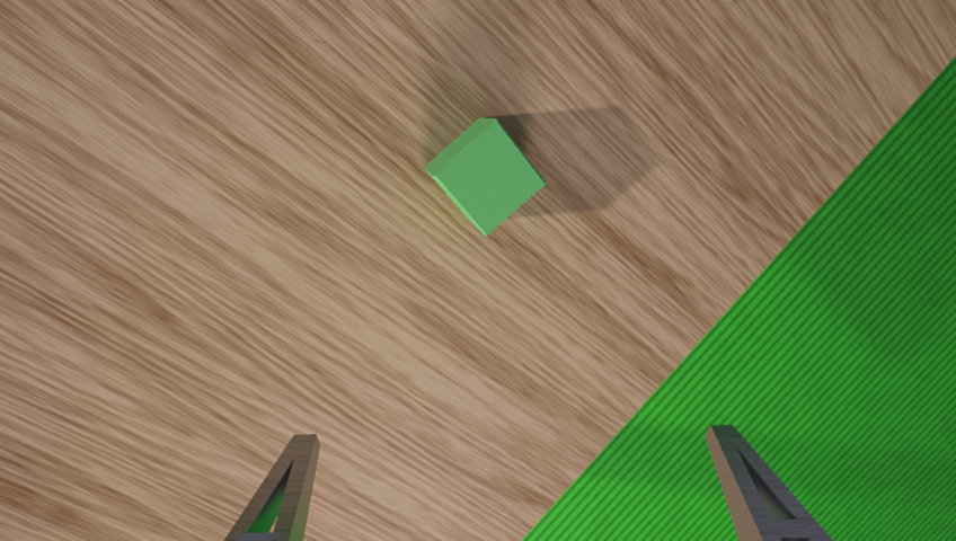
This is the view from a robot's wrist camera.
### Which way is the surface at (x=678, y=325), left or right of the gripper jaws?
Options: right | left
right

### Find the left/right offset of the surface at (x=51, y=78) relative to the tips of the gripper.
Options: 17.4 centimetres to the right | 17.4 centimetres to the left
17.4 centimetres to the left

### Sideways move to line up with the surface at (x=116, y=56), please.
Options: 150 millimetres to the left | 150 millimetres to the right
150 millimetres to the left

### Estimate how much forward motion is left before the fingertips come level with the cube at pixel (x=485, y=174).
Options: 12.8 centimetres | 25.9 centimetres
12.8 centimetres

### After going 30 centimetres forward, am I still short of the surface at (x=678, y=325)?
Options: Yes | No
No

